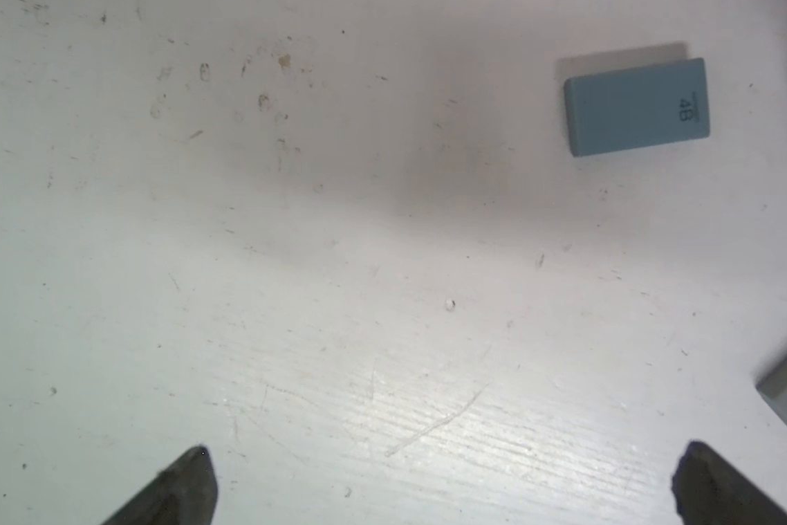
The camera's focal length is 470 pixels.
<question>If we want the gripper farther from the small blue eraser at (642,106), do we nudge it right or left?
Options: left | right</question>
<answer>left</answer>
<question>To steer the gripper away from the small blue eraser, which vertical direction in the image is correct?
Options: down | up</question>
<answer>down</answer>
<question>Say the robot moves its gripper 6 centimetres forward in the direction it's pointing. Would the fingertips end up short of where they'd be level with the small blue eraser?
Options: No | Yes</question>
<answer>Yes</answer>
